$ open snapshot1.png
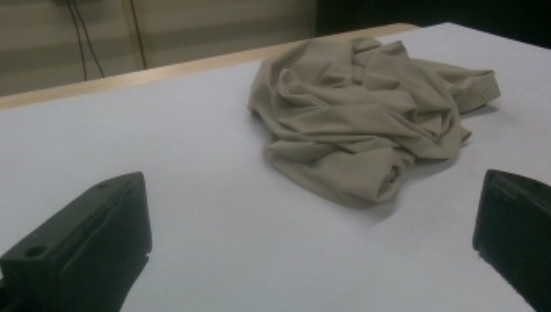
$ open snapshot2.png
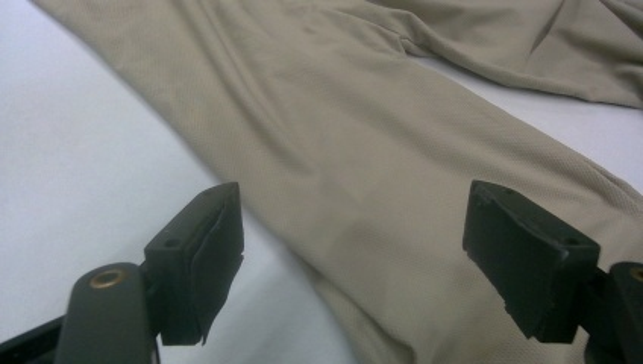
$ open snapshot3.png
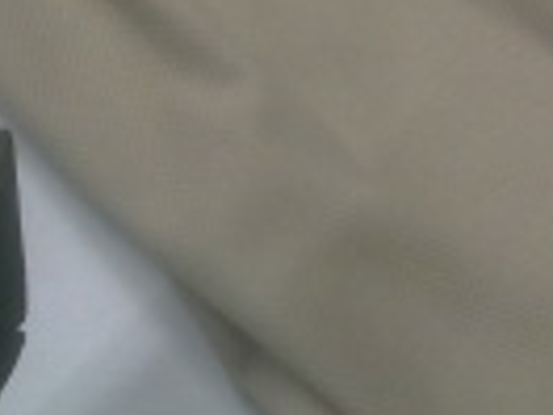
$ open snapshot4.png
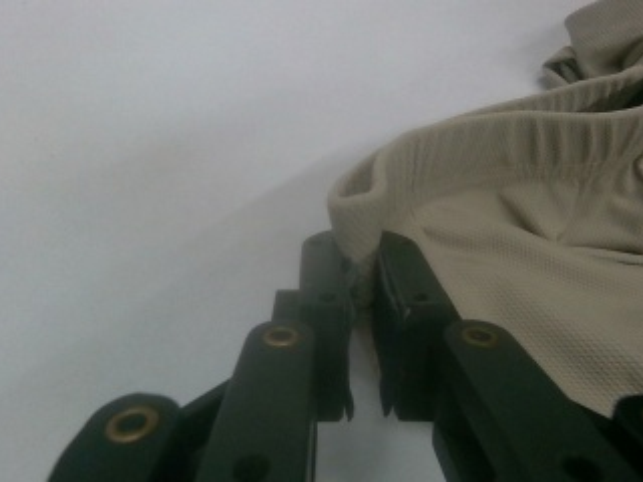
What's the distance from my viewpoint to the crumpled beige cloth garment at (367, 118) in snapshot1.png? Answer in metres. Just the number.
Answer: 0.260
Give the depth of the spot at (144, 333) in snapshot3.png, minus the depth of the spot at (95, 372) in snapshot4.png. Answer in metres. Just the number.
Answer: 0.026
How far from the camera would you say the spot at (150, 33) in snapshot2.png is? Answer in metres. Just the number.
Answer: 0.204
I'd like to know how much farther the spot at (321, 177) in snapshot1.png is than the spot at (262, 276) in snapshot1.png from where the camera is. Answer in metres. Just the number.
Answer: 0.060
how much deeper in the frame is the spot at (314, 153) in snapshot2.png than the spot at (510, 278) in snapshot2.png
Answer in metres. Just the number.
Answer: 0.088
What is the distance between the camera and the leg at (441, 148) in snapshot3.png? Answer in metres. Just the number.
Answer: 0.163
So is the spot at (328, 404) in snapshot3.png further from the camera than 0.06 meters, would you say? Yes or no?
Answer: yes
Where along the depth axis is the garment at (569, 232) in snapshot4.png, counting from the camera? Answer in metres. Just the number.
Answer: 0.148
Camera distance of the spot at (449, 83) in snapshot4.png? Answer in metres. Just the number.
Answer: 0.189
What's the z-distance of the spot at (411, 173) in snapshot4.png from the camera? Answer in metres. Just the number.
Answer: 0.126
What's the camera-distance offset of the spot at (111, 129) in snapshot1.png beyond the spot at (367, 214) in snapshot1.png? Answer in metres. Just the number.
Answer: 0.088
